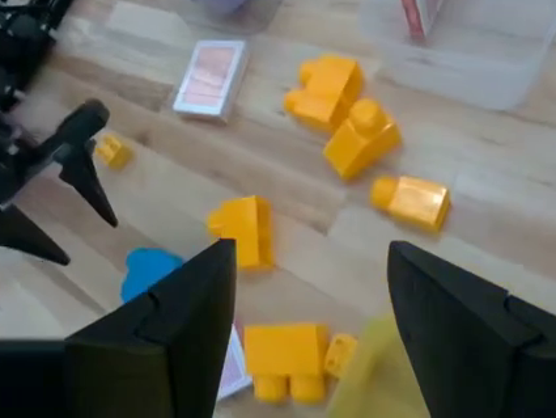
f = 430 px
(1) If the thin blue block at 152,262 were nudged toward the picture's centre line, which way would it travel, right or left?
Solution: right
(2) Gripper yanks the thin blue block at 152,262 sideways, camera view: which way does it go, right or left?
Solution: right
